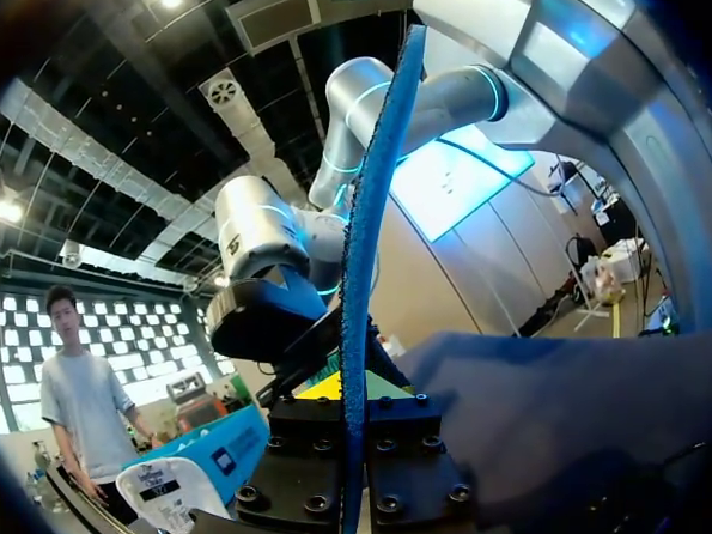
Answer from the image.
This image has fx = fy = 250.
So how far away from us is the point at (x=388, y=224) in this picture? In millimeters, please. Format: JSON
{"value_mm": 2185}
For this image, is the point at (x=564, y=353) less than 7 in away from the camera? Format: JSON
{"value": false}
